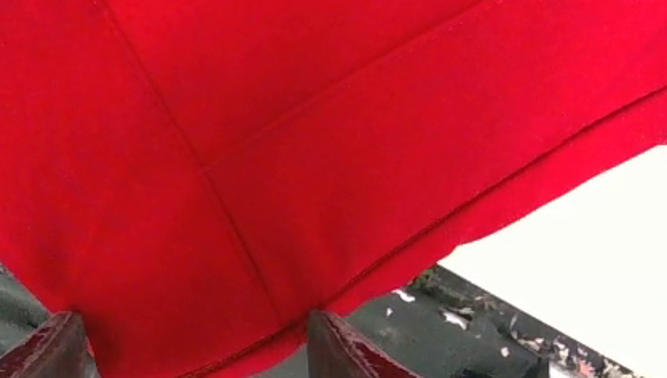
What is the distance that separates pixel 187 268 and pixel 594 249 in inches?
4.72

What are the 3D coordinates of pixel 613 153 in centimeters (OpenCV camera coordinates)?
(5.8, -0.7, 16.1)

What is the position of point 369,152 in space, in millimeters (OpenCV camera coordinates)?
(7, -7, 148)

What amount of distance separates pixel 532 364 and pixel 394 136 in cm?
9.7

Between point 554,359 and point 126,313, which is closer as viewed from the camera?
point 126,313

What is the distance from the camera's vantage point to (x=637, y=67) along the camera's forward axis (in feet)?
0.52

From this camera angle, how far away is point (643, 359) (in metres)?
0.22

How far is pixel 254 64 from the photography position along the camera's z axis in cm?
13.8

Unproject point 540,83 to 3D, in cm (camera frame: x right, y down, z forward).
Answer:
(4.0, -2.1, 15.2)

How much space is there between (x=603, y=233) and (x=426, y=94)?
0.09 metres

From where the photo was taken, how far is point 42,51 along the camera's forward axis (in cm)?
12.8

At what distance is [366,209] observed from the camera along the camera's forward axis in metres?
0.15

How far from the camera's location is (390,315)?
18.6 cm

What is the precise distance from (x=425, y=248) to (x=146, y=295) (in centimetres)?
6.1

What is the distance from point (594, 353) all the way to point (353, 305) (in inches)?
3.78

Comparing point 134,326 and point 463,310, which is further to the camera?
point 463,310

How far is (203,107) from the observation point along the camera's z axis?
0.451 feet

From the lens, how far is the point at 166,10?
0.13m

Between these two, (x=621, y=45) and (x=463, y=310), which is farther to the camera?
(x=463, y=310)

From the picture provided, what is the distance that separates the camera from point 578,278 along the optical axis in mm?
208

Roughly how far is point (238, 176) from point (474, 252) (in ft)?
0.26
